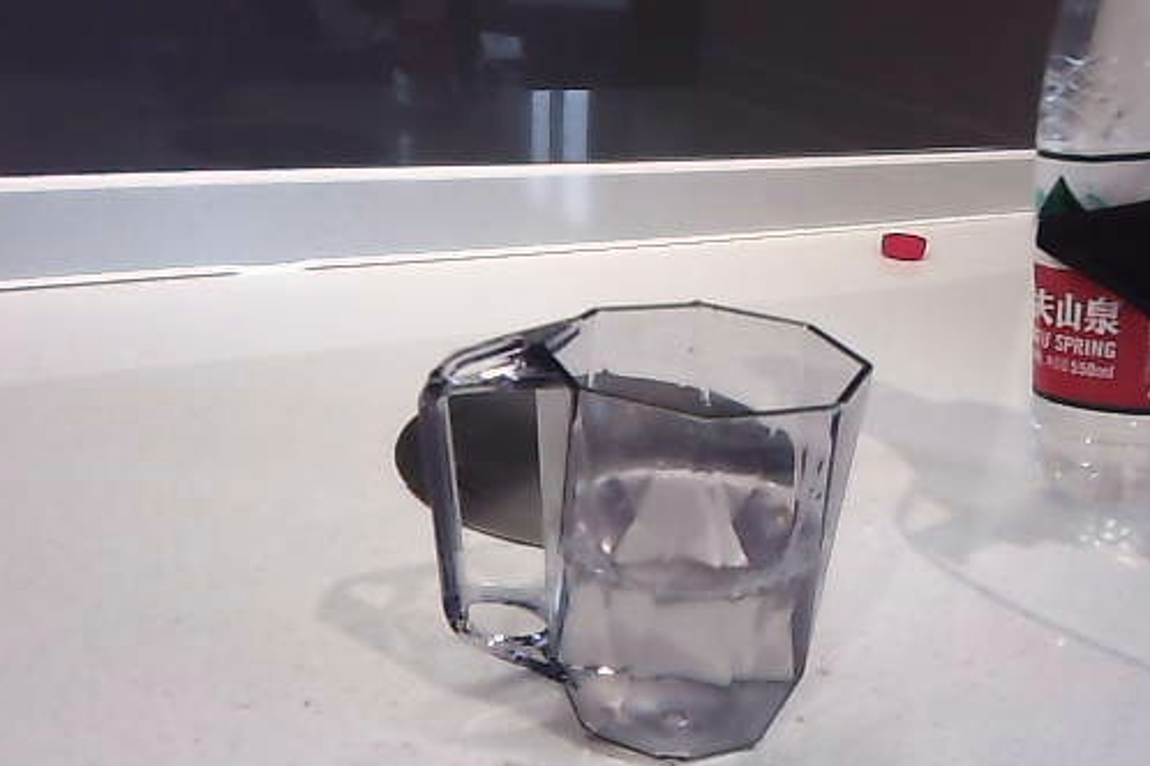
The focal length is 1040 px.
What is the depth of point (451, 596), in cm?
27.8
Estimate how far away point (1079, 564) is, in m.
0.39
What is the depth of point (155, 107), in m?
0.59
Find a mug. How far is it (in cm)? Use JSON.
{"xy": [668, 531], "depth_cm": 24.4}
